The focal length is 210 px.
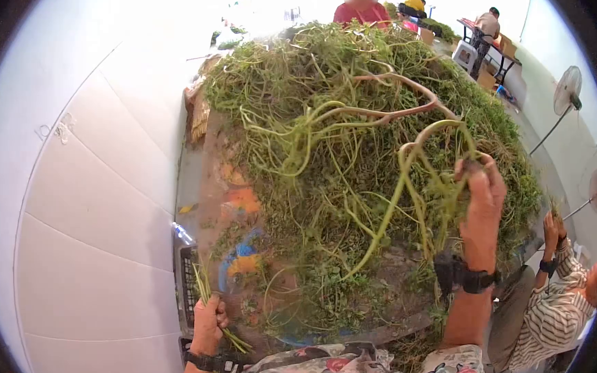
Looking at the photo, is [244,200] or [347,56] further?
[244,200]

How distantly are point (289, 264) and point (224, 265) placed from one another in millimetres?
150

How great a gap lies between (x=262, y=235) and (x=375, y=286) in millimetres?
279

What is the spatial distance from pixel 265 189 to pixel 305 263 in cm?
20.2

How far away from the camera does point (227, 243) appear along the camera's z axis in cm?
46.1

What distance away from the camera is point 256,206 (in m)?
0.51

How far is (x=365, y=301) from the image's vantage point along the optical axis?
38.8cm

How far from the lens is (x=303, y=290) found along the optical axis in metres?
0.39

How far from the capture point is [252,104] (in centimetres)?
56.2

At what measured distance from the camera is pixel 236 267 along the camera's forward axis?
17.14 inches

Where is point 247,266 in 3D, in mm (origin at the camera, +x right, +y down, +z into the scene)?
(-113, 177, 435)

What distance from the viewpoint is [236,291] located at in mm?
411

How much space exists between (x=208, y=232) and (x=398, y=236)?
0.45 m

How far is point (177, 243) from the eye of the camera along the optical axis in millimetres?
1214

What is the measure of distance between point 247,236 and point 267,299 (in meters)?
0.15

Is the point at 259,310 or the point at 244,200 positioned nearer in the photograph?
the point at 259,310

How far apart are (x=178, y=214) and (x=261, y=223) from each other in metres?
1.14

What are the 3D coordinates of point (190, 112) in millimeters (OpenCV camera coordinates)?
(-1036, -737, 1774)

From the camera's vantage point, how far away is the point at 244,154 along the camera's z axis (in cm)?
57.7

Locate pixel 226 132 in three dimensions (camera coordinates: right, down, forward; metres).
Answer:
(-0.225, -0.172, 0.624)
